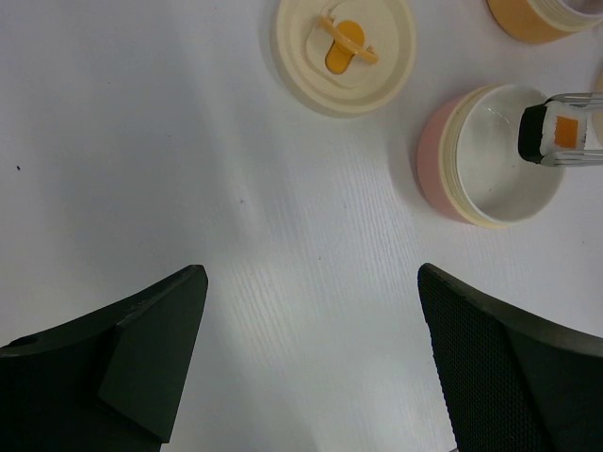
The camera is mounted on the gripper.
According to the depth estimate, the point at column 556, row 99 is 25.7 centimeters from the camera.
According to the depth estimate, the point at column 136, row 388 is 9.3 centimeters from the camera.
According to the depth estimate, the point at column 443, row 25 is 31.7 centimeters from the camera.
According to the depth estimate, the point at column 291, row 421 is 31.1 centimeters from the camera.
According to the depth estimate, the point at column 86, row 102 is 25.1 centimeters from the camera.
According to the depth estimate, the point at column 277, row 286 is 29.8 centimeters from the camera.
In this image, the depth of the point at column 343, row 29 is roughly 27.3 centimeters.
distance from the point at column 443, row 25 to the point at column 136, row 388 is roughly 35.1 centimeters
